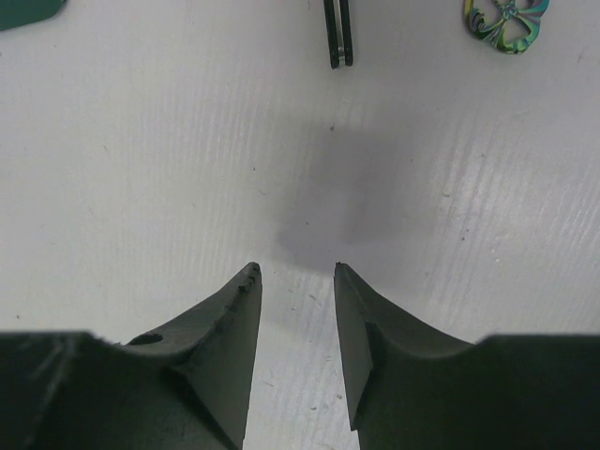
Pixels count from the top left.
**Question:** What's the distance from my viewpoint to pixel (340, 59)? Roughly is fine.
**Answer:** It's roughly 132 mm from the lens.

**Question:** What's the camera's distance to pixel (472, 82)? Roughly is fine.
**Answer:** Its depth is about 131 mm.

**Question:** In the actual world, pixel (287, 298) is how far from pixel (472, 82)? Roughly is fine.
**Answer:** My estimate is 119 mm.

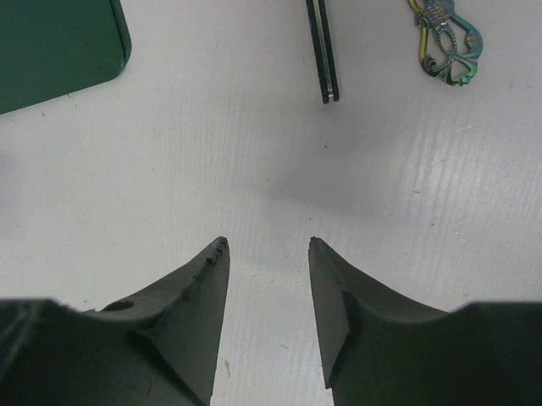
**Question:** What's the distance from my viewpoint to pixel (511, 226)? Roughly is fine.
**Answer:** It's roughly 163 mm from the lens.

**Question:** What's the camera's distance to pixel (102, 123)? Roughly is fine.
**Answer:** Its depth is about 213 mm.

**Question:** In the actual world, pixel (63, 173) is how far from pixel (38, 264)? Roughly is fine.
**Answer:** My estimate is 88 mm.

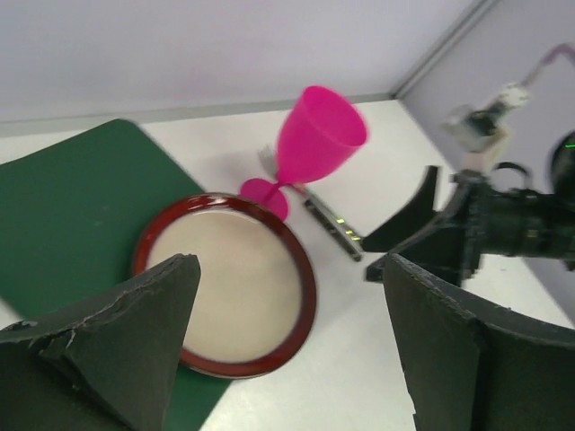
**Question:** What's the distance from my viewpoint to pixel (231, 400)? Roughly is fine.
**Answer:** It's roughly 328 mm from the lens.

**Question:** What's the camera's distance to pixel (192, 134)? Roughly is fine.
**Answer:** Its depth is about 474 mm.

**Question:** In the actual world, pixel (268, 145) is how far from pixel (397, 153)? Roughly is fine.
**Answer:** My estimate is 317 mm.

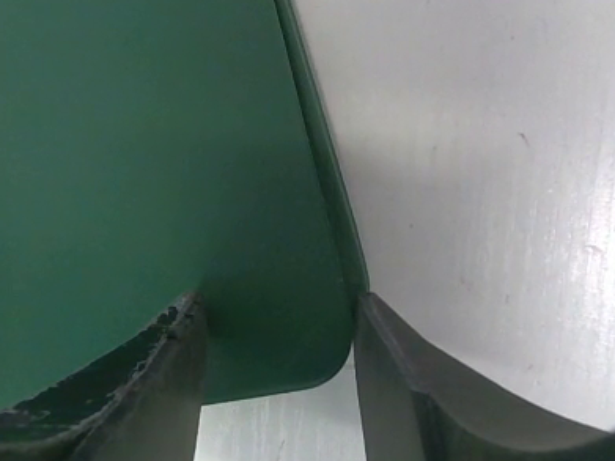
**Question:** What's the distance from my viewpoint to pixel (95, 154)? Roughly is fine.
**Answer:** It's roughly 168 mm from the lens.

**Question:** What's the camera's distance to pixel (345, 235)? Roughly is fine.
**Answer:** Its depth is about 150 mm.

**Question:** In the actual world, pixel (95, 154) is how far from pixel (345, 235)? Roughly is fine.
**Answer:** My estimate is 74 mm.

